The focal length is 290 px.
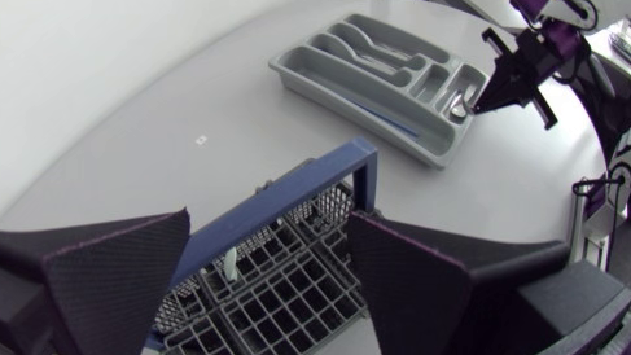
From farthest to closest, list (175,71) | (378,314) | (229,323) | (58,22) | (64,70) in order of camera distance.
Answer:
(175,71) > (64,70) > (58,22) > (229,323) > (378,314)

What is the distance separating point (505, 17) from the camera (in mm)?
744

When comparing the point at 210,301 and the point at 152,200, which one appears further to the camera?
the point at 152,200

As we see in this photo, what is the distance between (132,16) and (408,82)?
0.593m

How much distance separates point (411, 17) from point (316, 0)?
0.992ft

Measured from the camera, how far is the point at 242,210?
154mm

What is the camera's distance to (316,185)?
0.164m

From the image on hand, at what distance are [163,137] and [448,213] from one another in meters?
0.495

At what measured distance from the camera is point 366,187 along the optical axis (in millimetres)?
222

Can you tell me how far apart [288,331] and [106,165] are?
0.471m

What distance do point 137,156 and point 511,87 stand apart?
0.611m

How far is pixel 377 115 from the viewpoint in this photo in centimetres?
49.0

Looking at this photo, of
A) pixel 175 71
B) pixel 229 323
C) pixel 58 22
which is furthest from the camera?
pixel 175 71

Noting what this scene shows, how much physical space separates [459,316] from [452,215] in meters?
0.375

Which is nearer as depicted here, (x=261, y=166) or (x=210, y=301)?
(x=210, y=301)

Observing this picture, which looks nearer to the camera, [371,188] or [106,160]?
[371,188]

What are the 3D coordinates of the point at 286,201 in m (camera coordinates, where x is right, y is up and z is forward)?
(-0.015, -0.013, 0.157)

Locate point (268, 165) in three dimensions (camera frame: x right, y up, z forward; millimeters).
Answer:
(-71, 18, 444)

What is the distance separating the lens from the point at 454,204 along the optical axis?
0.390m

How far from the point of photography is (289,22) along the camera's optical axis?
0.716 metres

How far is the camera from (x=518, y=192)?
0.390m

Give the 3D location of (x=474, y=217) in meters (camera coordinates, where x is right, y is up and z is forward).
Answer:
(0.229, -0.062, 0.376)

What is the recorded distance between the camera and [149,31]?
1.747ft
